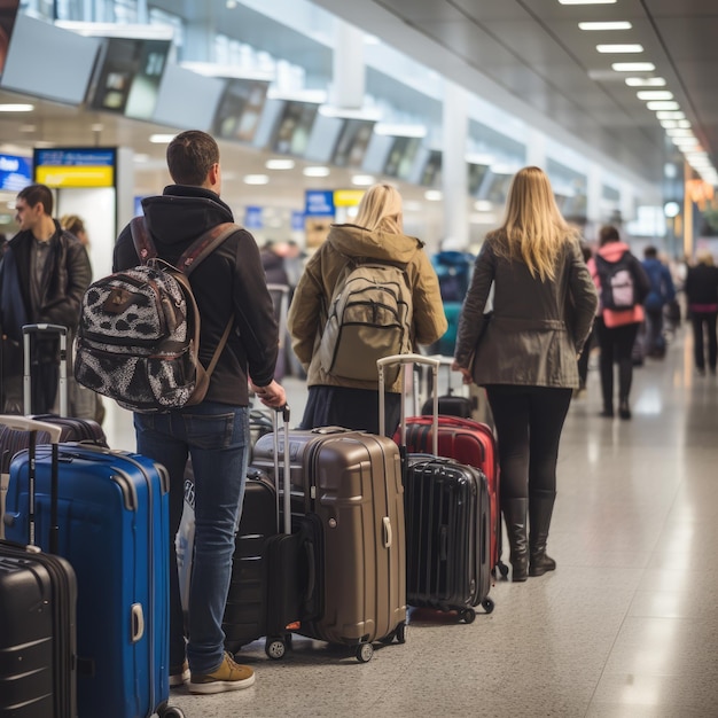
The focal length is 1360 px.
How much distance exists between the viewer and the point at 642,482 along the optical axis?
8516 millimetres

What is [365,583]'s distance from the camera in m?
4.49

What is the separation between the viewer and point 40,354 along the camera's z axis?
7676mm

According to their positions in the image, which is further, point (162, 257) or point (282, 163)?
point (282, 163)

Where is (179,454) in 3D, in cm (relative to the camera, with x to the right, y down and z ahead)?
(-53, 28, 406)

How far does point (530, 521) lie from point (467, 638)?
46.2 inches

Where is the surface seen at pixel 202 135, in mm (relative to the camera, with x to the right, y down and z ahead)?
(-464, -662, 4047)

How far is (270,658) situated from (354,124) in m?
18.6

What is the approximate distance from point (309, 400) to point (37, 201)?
2657 millimetres

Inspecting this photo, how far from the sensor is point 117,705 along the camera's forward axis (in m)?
3.50

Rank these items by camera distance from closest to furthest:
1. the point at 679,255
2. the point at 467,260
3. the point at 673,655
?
the point at 673,655
the point at 467,260
the point at 679,255

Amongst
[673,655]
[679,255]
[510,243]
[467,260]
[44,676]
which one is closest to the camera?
[44,676]

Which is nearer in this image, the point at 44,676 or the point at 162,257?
the point at 44,676

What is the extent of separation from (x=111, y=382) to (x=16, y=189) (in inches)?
442

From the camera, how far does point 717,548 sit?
21.0ft

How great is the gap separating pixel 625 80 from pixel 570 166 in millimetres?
31703

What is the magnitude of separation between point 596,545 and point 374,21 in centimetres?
644

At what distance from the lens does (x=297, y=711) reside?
3.98 m

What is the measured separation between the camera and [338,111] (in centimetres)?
2202

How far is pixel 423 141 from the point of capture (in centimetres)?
2797

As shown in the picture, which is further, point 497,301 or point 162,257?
point 497,301

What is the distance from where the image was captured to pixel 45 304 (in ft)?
24.4

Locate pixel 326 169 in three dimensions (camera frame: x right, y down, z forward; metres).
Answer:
(-0.60, -3.47, 24.91)
